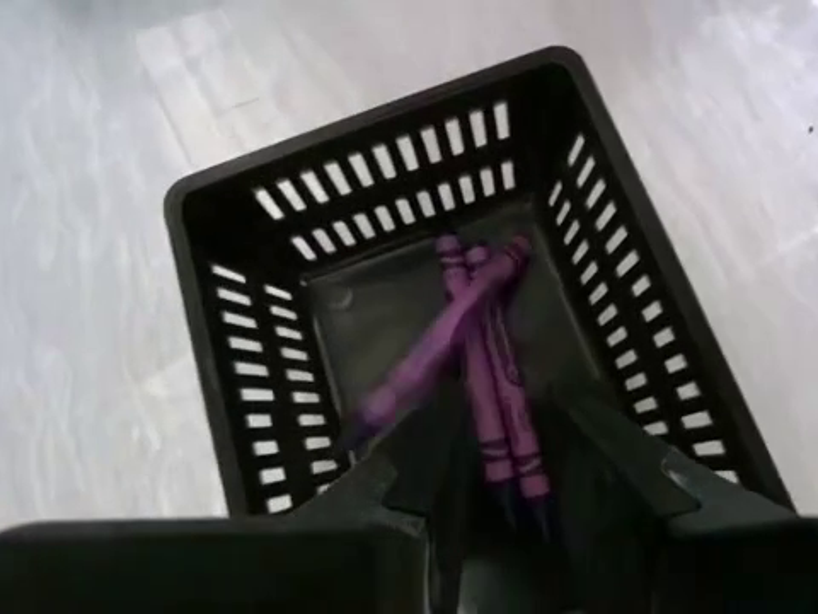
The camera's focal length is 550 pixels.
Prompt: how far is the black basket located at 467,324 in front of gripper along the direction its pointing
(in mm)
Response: I'd say 62 millimeters.

